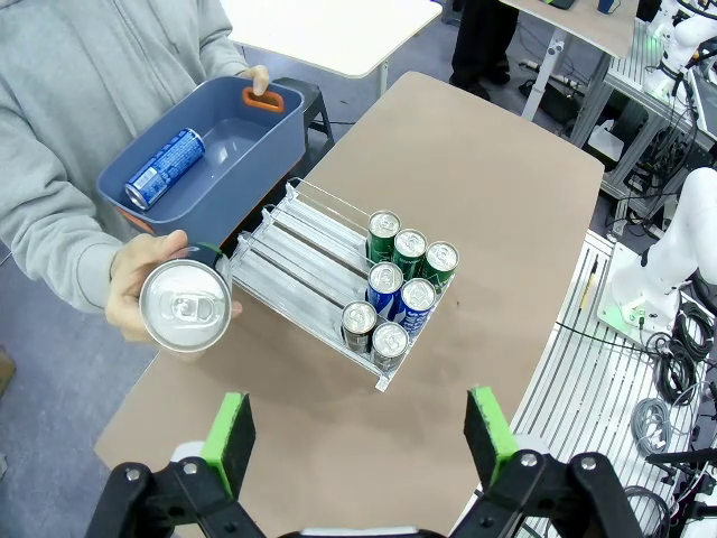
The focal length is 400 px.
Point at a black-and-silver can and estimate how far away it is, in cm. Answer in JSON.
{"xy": [360, 318], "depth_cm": 58.2}
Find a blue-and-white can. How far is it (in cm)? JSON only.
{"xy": [417, 302], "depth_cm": 57.5}
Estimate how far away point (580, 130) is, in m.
1.71
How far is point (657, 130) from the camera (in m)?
1.39
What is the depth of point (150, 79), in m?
0.54
